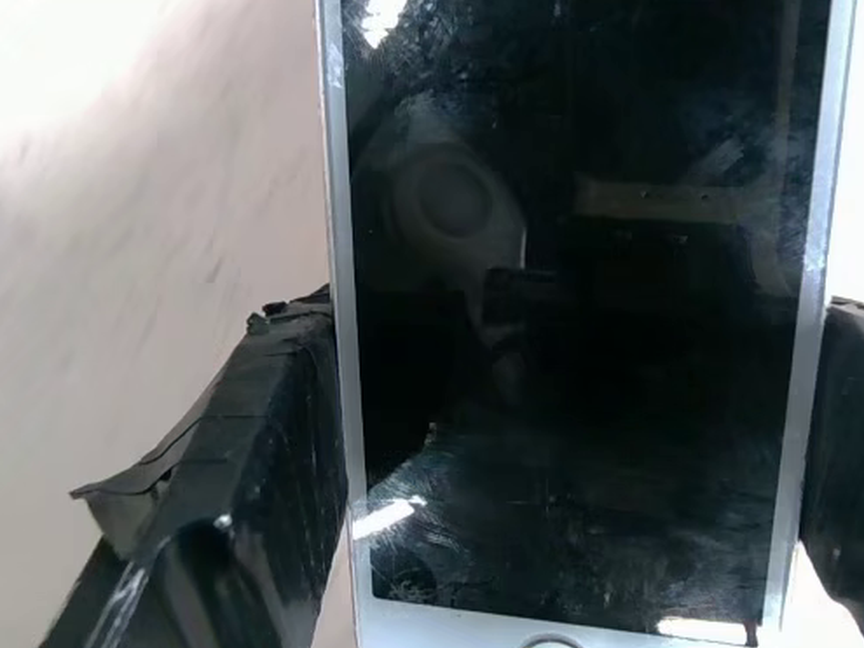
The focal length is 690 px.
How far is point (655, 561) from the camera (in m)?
0.078
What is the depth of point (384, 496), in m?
0.083
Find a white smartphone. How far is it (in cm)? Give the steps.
Position in the image: (583, 35)
Edges: (332, 255), (824, 255)
Size in pixels = 824 - 332 = 492 px
Physical size: about 5.2 cm
Depth = focal length * physical size / size in pixels = 690 * 5.2 / 492 = 7.3 cm
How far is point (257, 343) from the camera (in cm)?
7.6
